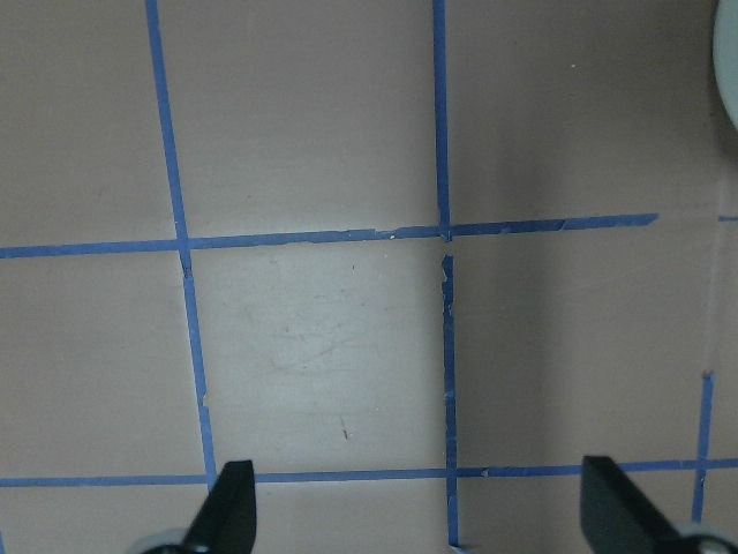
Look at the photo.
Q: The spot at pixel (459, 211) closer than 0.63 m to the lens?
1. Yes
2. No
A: 1
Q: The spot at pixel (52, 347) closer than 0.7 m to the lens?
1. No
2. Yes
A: 2
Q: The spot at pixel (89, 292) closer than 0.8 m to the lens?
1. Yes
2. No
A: 1
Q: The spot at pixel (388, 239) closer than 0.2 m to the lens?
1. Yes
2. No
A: 2
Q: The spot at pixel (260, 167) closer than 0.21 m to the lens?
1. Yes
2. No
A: 2
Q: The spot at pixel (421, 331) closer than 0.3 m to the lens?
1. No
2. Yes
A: 1
